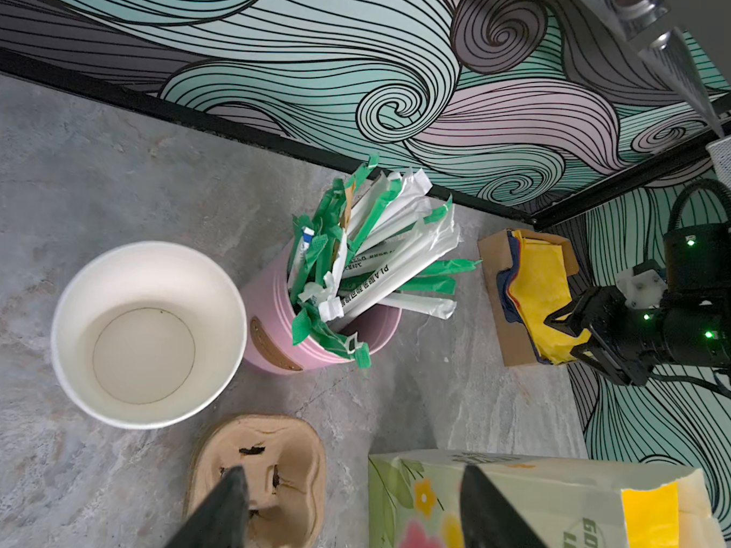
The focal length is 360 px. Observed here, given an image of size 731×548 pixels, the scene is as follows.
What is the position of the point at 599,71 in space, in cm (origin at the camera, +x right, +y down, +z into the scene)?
(29.5, -24.0, 46.9)

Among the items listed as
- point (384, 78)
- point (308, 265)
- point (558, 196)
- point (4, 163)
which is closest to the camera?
point (308, 265)

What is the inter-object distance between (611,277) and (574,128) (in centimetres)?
29.9

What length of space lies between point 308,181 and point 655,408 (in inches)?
27.06

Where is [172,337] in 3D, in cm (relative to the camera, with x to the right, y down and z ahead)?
(-13.9, 4.3, 25.7)

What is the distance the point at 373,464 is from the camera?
15.83 inches

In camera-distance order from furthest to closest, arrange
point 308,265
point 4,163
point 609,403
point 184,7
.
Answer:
point 609,403
point 184,7
point 4,163
point 308,265

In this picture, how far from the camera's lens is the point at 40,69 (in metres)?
0.348

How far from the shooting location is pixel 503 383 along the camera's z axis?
22.70 inches

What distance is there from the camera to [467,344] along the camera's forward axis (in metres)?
0.555

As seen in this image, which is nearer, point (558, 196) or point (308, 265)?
point (308, 265)

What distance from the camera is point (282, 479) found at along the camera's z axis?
1.042ft

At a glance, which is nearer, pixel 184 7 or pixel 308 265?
pixel 308 265

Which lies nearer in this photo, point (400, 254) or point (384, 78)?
point (400, 254)

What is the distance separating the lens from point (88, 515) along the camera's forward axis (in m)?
0.269

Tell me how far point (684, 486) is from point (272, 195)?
44.4 centimetres

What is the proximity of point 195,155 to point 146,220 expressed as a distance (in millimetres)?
91

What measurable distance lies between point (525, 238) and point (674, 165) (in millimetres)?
275

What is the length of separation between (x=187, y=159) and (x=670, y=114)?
68.0 centimetres

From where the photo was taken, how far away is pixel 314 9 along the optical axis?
35.2cm

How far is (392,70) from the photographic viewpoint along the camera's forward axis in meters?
0.430

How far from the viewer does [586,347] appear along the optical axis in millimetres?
457

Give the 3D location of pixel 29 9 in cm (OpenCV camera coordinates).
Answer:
(-29.8, -22.0, 31.2)
